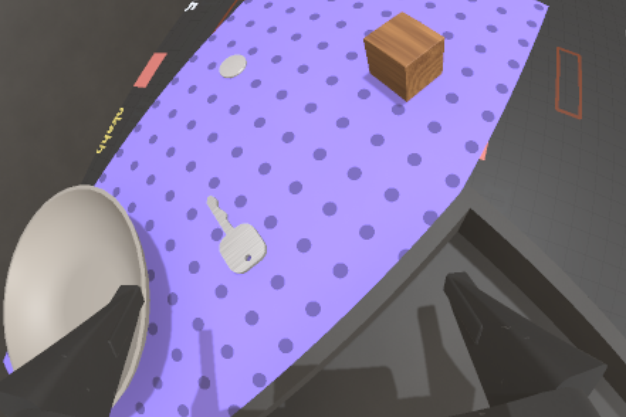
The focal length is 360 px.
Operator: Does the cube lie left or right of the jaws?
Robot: Right, as far as I can tell.
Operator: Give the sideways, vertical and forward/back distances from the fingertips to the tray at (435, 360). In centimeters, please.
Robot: 7.0 cm to the right, 5.7 cm down and 1.4 cm forward to reach the tray.
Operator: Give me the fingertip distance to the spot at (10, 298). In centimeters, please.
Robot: About 25.6 cm from the spot at (10, 298).
